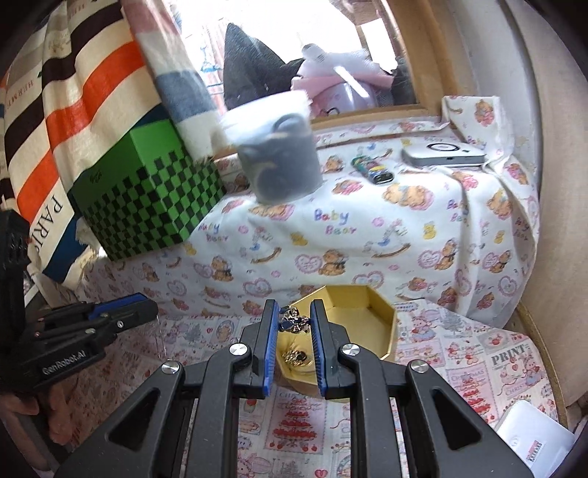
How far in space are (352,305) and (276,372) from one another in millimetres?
118

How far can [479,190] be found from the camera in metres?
0.155

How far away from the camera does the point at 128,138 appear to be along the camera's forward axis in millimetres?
152

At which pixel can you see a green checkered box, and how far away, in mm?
(146,206), 196 mm

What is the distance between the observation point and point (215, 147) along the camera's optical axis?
0.231 m

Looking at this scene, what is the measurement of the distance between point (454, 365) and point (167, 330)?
40.0 cm

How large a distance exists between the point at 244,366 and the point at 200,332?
0.264 metres

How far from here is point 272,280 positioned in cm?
26.1

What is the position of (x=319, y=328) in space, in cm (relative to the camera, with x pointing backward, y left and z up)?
(-9.7, -1.1, -3.6)

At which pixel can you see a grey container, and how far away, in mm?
(279, 161), 200 mm

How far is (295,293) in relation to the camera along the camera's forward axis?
0.881 ft

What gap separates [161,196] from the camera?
192mm

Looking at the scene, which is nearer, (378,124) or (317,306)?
(317,306)

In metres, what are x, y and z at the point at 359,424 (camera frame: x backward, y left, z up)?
(-0.046, -0.018, -0.048)

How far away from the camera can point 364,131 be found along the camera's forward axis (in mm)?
253

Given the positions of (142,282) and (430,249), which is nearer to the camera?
(430,249)

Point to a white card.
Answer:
(532, 445)

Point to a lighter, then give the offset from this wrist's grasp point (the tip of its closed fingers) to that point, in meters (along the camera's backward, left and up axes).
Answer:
(372, 171), offset (-0.076, -0.076, 0.112)

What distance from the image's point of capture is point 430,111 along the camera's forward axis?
25.0cm

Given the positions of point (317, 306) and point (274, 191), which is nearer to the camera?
point (317, 306)

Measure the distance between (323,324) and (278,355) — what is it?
0.419 feet
